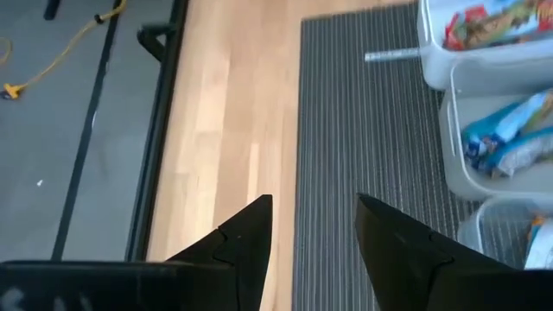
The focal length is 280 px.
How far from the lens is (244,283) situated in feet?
0.22

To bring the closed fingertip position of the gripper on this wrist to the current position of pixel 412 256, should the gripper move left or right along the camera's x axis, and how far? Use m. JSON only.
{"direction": "right", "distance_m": 0.020}

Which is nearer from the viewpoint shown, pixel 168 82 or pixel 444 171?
pixel 444 171

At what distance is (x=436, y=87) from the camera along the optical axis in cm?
35.0

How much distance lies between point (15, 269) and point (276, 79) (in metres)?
0.43

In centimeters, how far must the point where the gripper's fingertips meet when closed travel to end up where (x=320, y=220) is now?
26.1

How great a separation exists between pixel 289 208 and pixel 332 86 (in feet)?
0.61

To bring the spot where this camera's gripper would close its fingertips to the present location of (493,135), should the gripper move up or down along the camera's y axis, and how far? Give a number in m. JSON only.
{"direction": "up", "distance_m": 0.044}

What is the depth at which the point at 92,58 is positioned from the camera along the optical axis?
79.18 inches

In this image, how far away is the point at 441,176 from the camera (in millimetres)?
334

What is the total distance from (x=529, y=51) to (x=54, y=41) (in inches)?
116.29

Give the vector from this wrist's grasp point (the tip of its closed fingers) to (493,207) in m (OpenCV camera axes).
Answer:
(0.201, 0.030, 0.162)

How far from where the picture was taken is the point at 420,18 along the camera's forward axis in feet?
1.22

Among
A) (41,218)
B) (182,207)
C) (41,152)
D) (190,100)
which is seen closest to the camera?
(182,207)

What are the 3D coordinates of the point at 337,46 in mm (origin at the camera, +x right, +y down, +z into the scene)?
(89, -171, 425)

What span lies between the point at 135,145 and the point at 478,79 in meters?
1.65

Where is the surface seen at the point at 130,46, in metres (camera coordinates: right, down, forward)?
(-1.030, -0.774, 1.913)

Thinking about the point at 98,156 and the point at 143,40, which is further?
the point at 98,156

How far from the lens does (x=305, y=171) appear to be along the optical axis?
381mm

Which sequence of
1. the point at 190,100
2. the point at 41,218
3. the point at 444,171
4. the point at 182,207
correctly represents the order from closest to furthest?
the point at 444,171 < the point at 182,207 < the point at 190,100 < the point at 41,218

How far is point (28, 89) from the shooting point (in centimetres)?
208.9

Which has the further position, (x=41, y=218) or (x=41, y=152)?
(x=41, y=152)

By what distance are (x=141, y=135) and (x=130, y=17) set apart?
3.406ft

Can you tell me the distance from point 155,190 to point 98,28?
2321 millimetres

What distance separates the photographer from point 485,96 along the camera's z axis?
0.33 m

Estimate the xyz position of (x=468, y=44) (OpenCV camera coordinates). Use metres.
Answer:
(0.225, -0.135, 0.329)

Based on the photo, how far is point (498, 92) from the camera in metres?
0.32
